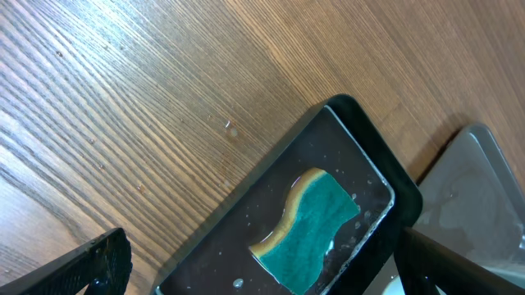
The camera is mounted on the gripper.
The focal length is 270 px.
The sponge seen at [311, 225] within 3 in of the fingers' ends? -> no
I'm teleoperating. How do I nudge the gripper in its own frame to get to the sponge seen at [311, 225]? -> 1.9 in right, 4.6 in down, 5.3 in forward
